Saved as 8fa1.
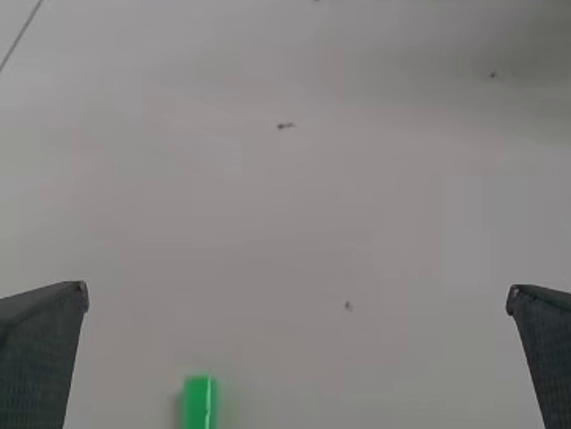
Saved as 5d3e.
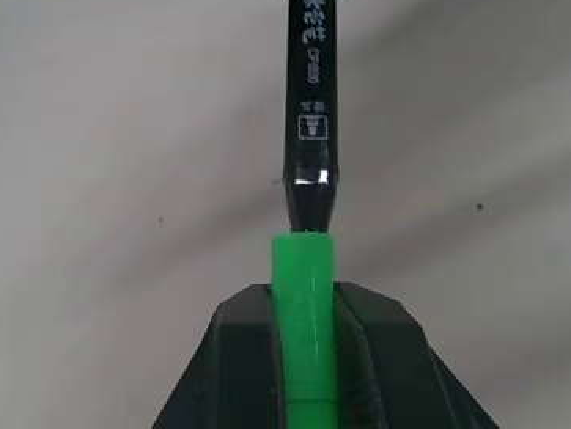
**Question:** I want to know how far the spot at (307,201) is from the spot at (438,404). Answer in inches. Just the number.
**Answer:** 1.9

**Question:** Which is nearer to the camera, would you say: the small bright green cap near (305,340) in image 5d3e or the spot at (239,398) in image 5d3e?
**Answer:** spot at (239,398) in image 5d3e

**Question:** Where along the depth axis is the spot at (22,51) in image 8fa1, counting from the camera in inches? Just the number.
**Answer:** 11.9

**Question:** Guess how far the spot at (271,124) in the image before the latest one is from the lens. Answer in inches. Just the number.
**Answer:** 10.2

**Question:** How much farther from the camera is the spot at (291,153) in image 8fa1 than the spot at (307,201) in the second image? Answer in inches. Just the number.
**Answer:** 5.6

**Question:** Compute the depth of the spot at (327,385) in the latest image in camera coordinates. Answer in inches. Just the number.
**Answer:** 3.4

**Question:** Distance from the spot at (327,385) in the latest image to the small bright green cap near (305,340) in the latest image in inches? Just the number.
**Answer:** 0.3

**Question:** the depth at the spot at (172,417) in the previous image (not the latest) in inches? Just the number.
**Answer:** 7.2

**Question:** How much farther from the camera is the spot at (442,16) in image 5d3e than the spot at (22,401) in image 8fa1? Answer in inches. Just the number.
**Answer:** 6.0

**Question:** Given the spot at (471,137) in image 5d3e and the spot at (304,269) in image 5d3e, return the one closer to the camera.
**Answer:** spot at (304,269) in image 5d3e

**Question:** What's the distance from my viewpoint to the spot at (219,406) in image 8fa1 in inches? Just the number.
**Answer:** 7.3

